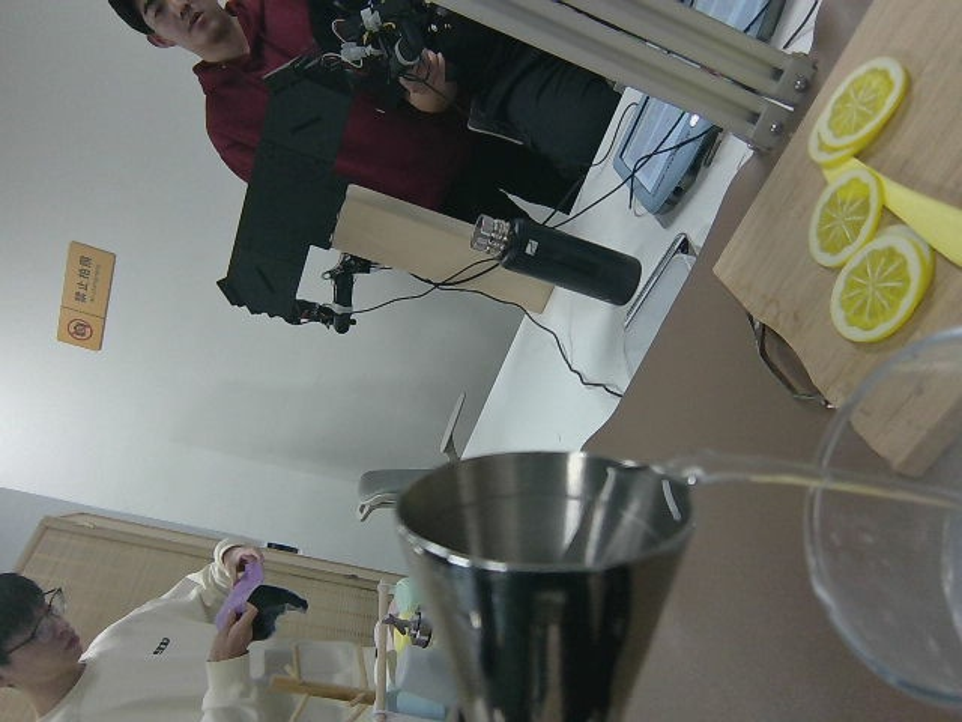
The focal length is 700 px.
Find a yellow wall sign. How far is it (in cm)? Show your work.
Pixel: (87, 295)
Endpoints: (62, 292), (108, 299)
Size in pixels = √((108 − 62)² + (299 − 292)²) = 47 px
Actual size ≈ 15.9 cm
Depth = focal length × actual size / size in pixels = 700 × 15.9 / 47 = 236.8 cm
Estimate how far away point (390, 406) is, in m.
2.824
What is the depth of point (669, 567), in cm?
19.4
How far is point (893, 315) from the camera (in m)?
0.353
